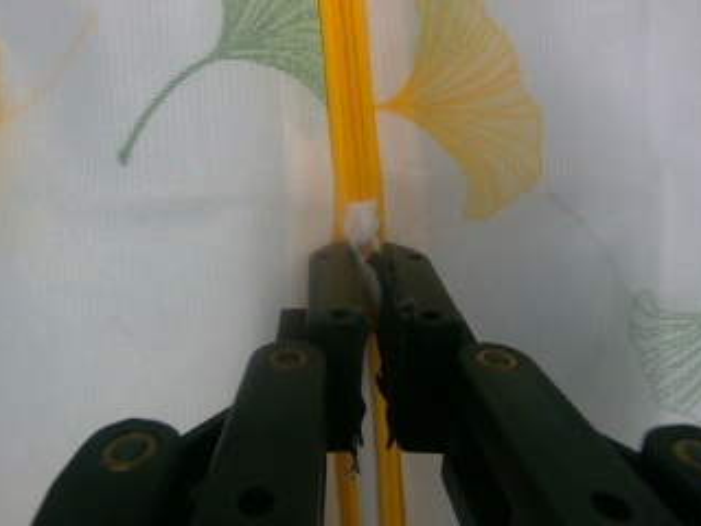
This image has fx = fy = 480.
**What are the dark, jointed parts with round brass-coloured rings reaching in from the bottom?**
They are the black fingers of a gripper.

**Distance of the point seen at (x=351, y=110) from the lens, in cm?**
11.0 cm

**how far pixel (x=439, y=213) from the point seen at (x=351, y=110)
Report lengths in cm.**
3.1 cm

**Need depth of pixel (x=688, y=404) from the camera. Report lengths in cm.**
12.6 cm

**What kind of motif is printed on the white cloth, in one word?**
Leaves

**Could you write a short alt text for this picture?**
A black robotic gripper closes in on a yellow strip with a white piece on it, lying over white fabric printed with leaves.

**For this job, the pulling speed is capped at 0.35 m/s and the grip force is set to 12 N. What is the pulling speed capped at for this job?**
The pulling speed is capped at 0.35 m/s.

